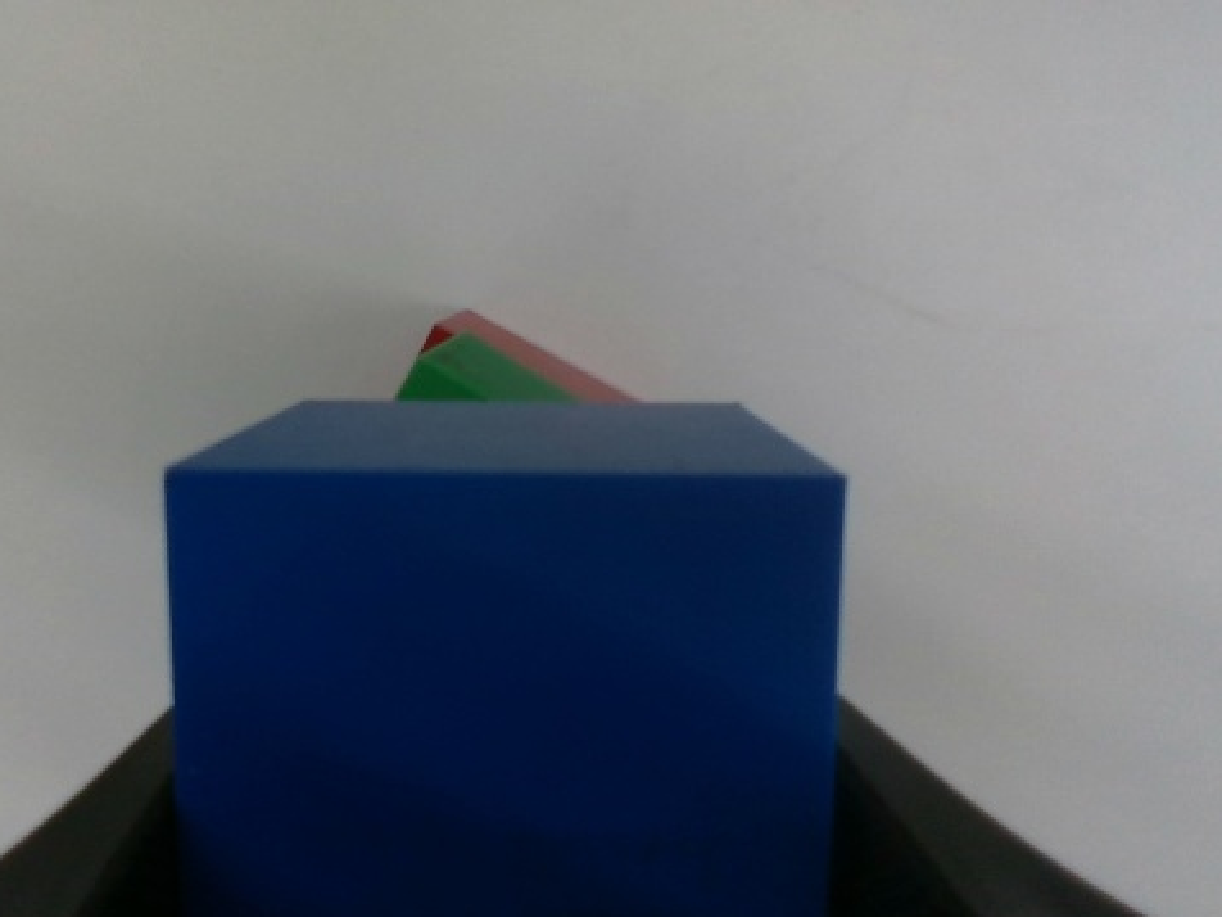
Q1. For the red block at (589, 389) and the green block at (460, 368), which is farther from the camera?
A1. red block

